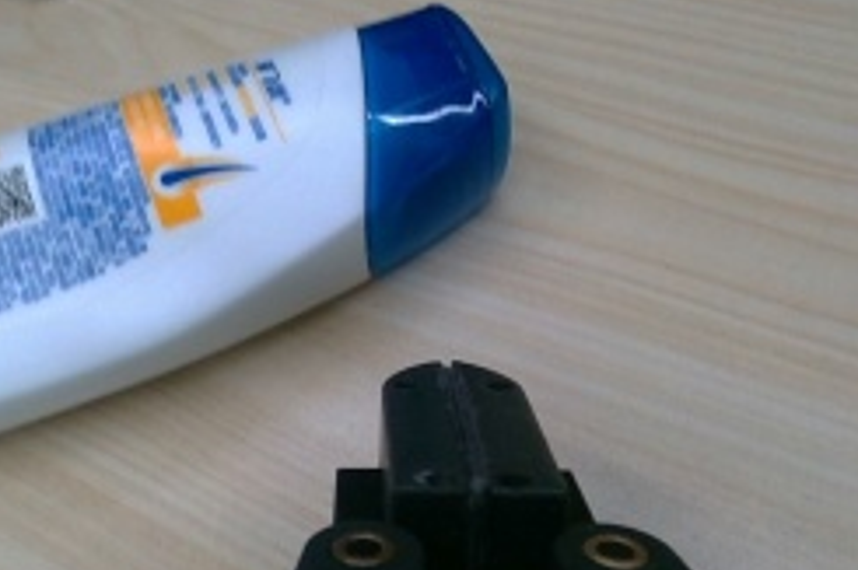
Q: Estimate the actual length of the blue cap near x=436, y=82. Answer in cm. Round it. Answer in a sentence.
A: I'd say 5 centimeters.
